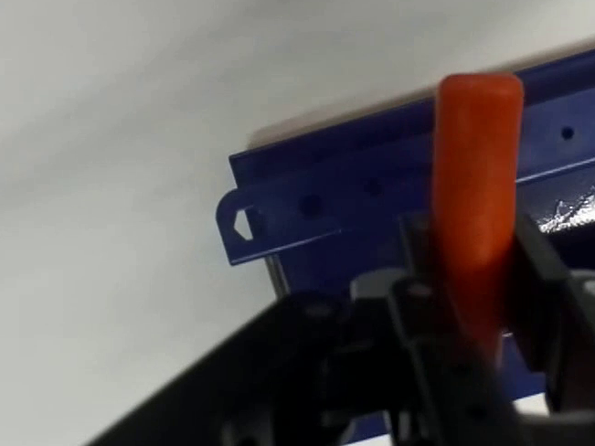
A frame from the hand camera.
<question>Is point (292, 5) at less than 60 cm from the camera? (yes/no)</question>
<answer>yes</answer>
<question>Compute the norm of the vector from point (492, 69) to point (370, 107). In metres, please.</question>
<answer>0.056 m</answer>
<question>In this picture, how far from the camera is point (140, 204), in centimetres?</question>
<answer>32.2 cm</answer>
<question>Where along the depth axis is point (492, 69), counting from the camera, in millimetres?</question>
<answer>294 mm</answer>
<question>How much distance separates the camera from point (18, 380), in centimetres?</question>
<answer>33.5 cm</answer>
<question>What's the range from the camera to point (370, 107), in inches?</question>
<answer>11.9 in</answer>
